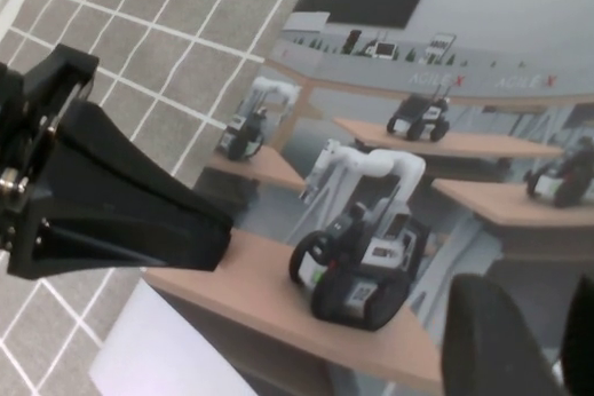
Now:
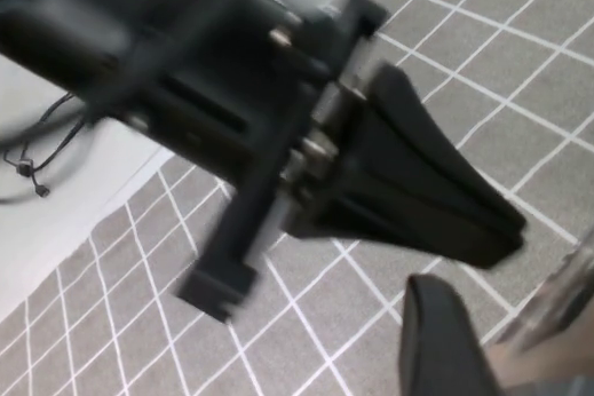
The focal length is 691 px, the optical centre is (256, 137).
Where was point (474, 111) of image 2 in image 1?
[172, 54]
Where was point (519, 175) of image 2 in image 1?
[213, 100]
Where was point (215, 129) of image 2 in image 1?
moved
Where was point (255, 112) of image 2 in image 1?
moved
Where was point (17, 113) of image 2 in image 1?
out of view
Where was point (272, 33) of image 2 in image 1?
moved
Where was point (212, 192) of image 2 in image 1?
out of view
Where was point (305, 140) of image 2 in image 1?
moved
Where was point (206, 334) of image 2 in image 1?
out of view
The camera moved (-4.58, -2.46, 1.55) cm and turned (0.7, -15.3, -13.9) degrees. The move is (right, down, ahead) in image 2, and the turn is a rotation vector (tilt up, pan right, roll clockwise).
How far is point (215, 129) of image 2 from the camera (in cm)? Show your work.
Match in image 1: it moved, so can't triangulate
Depth ≈ 19.6 cm
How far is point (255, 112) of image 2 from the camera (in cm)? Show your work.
Match in image 1: it moved, so can't triangulate
Depth ≈ 19.5 cm
